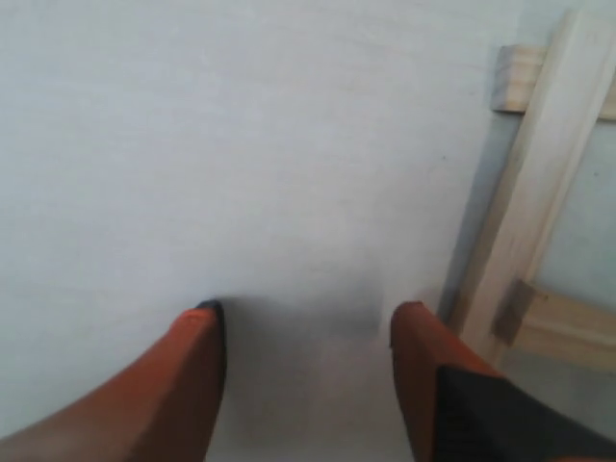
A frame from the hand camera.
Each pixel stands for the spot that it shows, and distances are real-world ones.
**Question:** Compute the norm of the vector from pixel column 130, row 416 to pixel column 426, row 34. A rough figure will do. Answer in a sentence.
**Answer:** The direct distance between pixel column 130, row 416 and pixel column 426, row 34 works out to 11 cm.

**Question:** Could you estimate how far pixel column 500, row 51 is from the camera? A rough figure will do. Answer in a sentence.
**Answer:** The depth at pixel column 500, row 51 is 13 cm.

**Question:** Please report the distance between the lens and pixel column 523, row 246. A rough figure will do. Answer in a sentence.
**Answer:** Pixel column 523, row 246 appears at a camera distance of 12 cm.

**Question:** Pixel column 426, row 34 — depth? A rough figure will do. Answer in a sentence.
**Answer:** From where the picture was taken, pixel column 426, row 34 is about 13 cm away.

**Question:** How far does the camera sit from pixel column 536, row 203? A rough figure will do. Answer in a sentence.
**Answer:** In this image, the depth of pixel column 536, row 203 is roughly 12 cm.

